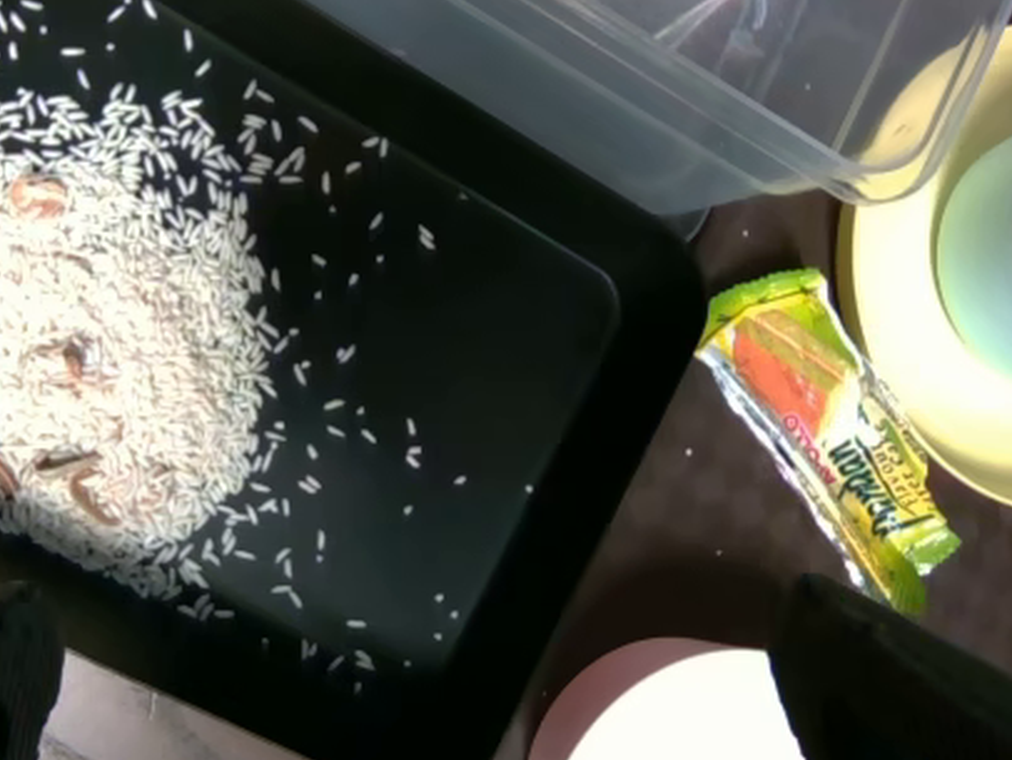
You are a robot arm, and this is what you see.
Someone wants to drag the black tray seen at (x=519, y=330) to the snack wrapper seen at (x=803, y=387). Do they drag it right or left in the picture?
right
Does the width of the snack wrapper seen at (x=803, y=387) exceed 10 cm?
Nope.
